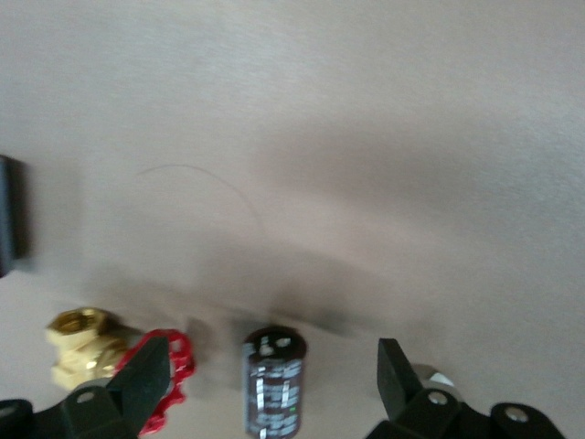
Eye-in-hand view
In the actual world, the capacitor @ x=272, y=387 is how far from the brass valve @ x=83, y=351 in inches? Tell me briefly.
The capacitor @ x=272, y=387 and the brass valve @ x=83, y=351 sit about 4 inches from each other.
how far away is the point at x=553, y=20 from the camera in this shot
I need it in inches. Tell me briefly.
The distance between the lens and the point at x=553, y=20 is 5 inches.
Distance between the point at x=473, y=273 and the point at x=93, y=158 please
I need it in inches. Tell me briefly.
The Euclidean distance from the point at x=473, y=273 to the point at x=93, y=158 measures 7 inches.
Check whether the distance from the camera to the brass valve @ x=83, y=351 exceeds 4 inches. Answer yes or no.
yes
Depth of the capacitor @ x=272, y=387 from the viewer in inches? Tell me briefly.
From the viewpoint of this photo, the capacitor @ x=272, y=387 is 6 inches away.
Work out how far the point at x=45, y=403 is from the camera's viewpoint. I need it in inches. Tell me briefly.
From the viewpoint of this photo, the point at x=45, y=403 is 9 inches away.
